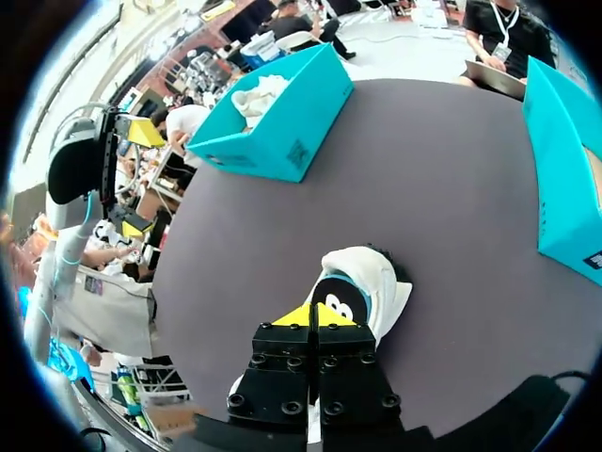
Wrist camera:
What's the depth to the point at (224,321) in cm? Reply in plain English.

I'd estimate 34.6 centimeters.

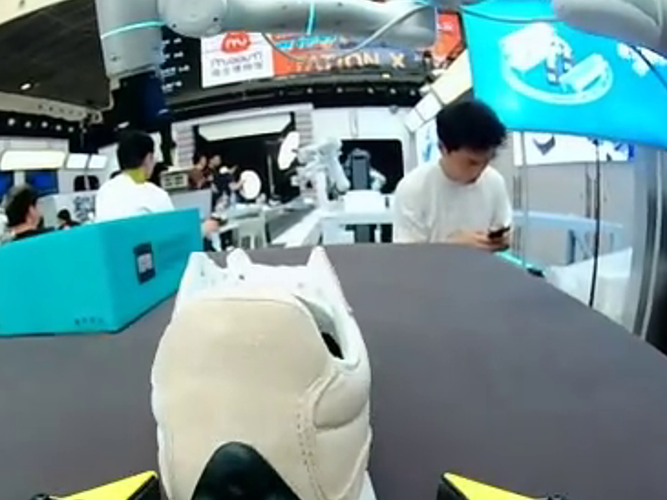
What's the depth to the point at (335,106) in cm? Reply in plain English.

I'd estimate 726.7 centimeters.

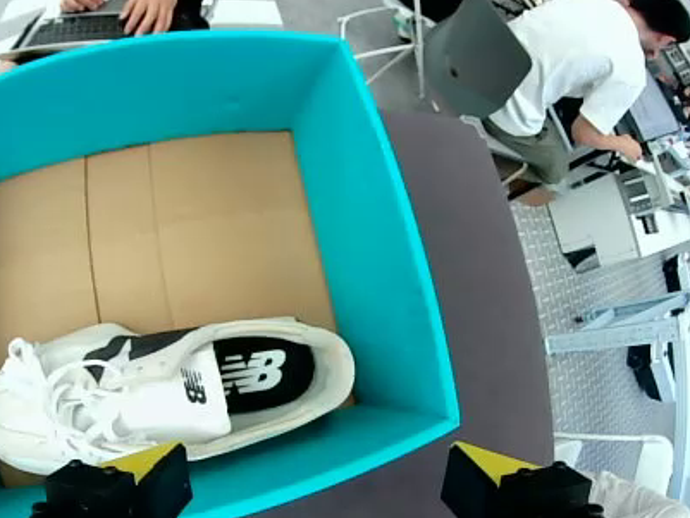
What's the depth to the point at (437,487) in cm? Reply in plain English.

I'd estimate 33.4 centimeters.

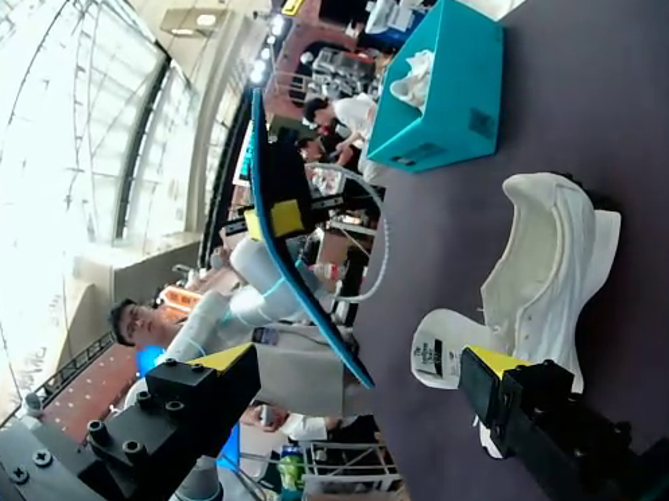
What's the depth to the point at (322,423) in cm? Reply in plain English.

I'd estimate 161.7 centimeters.

